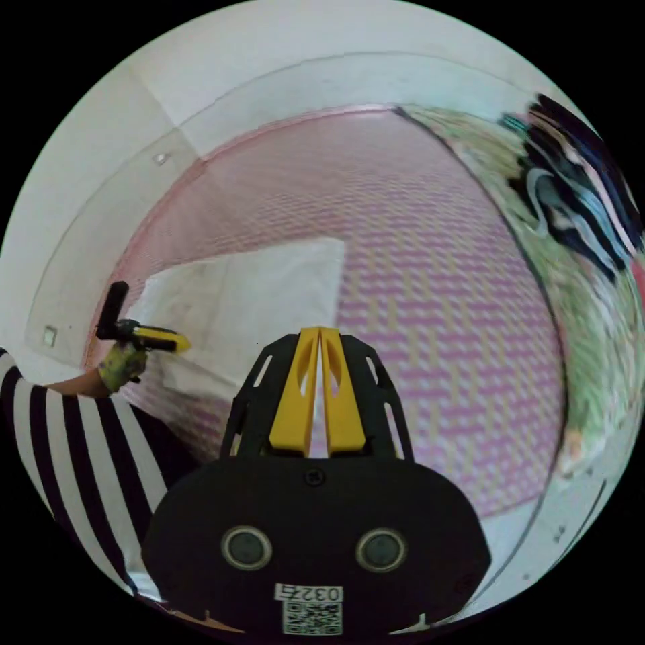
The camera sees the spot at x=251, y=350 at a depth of 0.231 m.
